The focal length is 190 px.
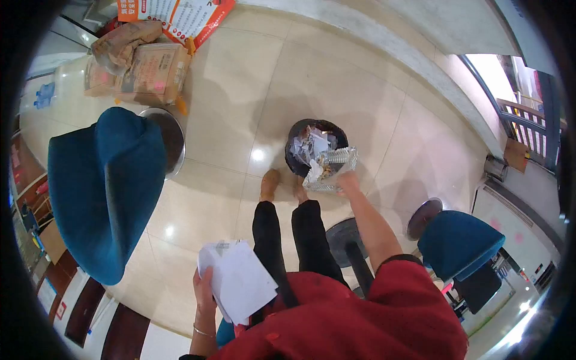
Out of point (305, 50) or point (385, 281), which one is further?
point (305, 50)

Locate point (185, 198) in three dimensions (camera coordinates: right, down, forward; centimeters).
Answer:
(-73.8, 16.0, 113.0)

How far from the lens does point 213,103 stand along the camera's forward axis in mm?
889

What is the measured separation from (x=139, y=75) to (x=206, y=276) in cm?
98.5

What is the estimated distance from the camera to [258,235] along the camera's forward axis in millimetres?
756

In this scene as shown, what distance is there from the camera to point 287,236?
2.653 feet

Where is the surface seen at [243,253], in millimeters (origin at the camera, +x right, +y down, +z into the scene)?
(-108, 176, 382)

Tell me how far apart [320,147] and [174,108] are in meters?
0.82

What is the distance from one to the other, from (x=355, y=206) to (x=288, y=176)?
659mm

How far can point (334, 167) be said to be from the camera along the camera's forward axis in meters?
0.70

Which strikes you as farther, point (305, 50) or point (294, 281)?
point (305, 50)

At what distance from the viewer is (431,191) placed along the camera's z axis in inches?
48.19

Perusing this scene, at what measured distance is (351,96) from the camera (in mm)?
917

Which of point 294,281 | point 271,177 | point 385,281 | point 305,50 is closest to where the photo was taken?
point 385,281

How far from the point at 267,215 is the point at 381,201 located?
2.738 feet

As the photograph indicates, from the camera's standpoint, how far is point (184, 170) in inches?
41.69

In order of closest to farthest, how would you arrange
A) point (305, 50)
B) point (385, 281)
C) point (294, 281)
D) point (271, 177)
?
point (385, 281) < point (294, 281) < point (305, 50) < point (271, 177)

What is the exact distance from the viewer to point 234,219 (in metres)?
1.15

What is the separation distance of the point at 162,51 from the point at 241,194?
960 millimetres

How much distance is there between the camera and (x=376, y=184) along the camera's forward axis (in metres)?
1.16

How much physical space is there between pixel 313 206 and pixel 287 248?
0.23 m

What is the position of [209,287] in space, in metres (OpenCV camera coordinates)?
(-0.197, 0.268, 0.351)
